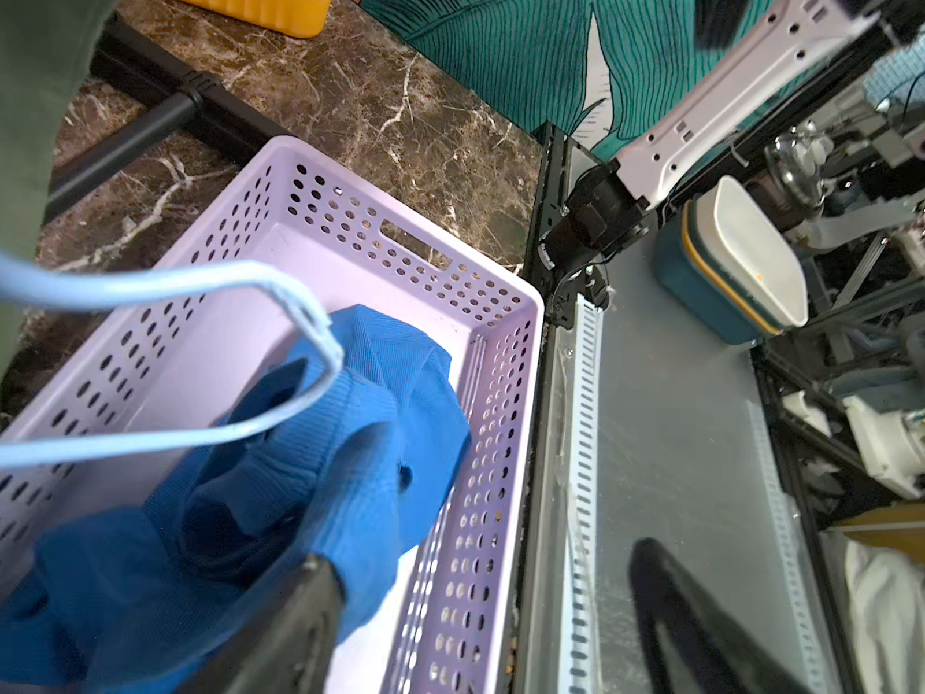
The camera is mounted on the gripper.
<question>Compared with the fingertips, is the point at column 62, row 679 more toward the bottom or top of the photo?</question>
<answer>Bottom.</answer>
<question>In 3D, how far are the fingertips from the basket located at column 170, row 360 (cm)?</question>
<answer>About 27.5 cm.</answer>
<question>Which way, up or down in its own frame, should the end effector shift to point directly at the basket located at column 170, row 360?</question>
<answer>Down.</answer>
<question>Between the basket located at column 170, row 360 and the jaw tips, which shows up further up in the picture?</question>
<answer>The basket located at column 170, row 360.</answer>
